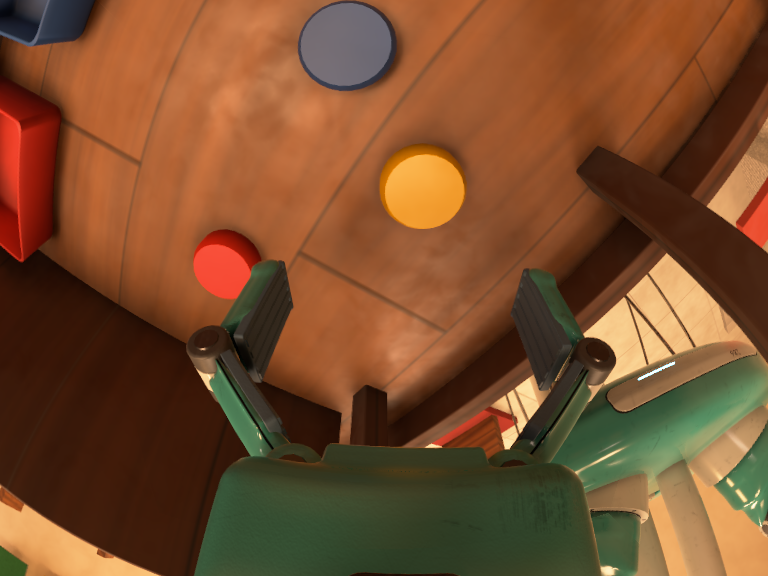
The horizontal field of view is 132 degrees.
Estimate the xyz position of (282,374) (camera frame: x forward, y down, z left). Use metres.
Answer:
(0.291, 0.080, 0.094)

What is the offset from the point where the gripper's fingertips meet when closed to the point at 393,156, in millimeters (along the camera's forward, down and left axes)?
(38, -72, 3)

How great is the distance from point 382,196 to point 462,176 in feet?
0.150

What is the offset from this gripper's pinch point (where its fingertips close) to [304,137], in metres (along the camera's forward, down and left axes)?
(0.035, -0.085, 0.053)

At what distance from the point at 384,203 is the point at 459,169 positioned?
1.81 inches

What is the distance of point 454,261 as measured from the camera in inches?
8.69

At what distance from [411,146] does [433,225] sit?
0.047 m

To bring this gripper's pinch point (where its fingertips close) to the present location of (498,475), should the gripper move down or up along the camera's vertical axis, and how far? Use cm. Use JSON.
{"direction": "down", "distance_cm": 3.4}

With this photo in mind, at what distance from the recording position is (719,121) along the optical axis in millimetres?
126

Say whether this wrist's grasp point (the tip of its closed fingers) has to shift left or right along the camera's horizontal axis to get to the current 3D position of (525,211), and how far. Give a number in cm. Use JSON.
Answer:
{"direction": "right", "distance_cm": 8.3}

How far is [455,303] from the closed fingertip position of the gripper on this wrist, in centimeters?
11.6

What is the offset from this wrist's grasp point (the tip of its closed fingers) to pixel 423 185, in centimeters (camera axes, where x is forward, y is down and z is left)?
(3.7, -5.5, -1.3)

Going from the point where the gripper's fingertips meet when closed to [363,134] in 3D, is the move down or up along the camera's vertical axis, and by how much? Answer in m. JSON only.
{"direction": "up", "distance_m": 0.085}

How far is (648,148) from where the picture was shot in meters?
0.165

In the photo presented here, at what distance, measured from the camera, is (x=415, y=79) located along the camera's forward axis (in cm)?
15.3

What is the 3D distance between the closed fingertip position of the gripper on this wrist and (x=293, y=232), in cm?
10.3

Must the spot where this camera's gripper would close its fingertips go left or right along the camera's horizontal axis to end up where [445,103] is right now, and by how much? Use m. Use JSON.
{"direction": "right", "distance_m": 0.025}

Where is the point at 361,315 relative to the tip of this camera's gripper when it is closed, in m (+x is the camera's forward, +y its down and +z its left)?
(0.112, 0.021, 0.025)

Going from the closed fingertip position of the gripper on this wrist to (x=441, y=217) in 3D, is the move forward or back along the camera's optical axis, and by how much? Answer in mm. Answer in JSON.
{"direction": "forward", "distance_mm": 49}

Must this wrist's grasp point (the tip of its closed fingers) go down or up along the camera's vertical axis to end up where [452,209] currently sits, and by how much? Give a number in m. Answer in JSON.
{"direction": "up", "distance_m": 0.044}
